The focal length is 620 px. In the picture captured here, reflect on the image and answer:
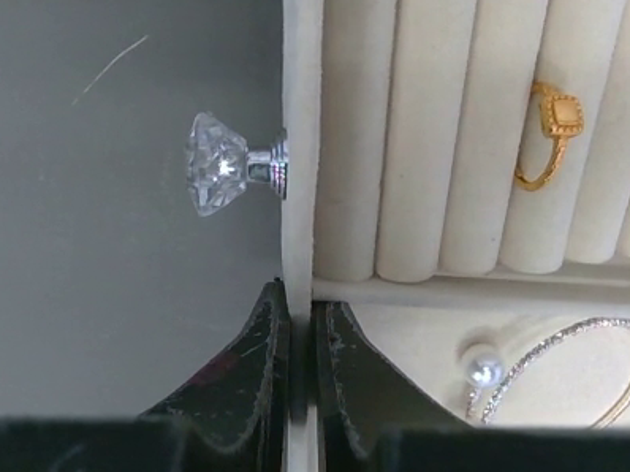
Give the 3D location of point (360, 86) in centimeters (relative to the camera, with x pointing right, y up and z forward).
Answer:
(1.1, 3.6, 14.8)

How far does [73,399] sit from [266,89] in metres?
0.146

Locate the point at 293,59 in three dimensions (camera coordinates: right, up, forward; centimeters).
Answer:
(-0.4, 3.3, 11.6)

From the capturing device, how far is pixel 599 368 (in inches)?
8.23

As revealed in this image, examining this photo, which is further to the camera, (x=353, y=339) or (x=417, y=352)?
(x=417, y=352)

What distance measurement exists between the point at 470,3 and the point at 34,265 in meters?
0.166

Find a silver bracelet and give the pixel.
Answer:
(561, 373)

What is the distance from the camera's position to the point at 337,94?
14.9 centimetres

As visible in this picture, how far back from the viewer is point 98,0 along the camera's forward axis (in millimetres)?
180

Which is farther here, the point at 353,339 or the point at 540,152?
the point at 540,152

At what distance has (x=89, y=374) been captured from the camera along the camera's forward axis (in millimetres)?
246

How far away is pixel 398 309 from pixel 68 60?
0.124m

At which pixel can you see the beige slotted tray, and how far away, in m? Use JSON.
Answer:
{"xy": [303, 65], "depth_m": 0.115}

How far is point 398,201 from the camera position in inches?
6.44

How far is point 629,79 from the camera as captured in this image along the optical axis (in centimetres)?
15.3

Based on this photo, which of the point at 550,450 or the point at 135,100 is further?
the point at 135,100

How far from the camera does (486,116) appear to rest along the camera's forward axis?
15.5 centimetres

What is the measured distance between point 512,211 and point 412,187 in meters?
0.030

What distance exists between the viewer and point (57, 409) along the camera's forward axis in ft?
0.819
